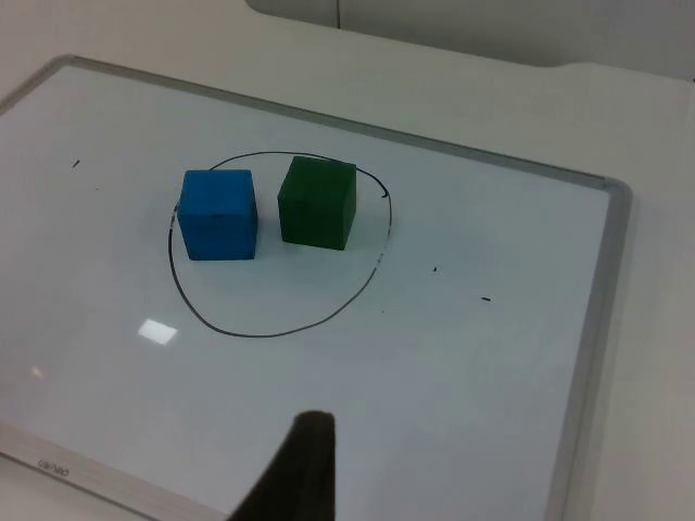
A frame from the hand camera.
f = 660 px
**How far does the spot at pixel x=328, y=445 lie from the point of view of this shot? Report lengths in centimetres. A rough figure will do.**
10 cm

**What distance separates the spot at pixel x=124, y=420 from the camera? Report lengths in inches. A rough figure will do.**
16 in

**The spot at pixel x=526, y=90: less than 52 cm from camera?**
no

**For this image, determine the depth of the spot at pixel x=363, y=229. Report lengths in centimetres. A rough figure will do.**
53 cm

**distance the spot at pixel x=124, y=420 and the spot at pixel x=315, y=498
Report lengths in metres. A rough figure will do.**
0.36 m

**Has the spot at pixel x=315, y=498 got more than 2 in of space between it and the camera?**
yes

